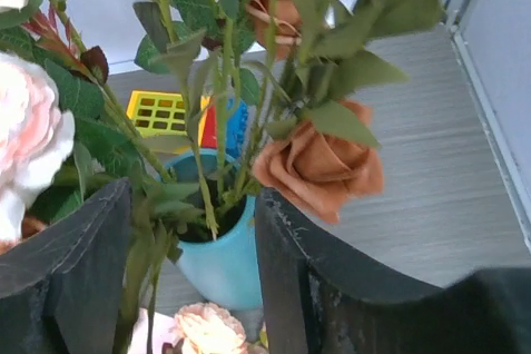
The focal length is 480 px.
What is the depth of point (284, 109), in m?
0.194
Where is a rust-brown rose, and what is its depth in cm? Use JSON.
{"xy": [313, 166], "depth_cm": 19.5}
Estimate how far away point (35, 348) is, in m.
0.065
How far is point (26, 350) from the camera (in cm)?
6.3
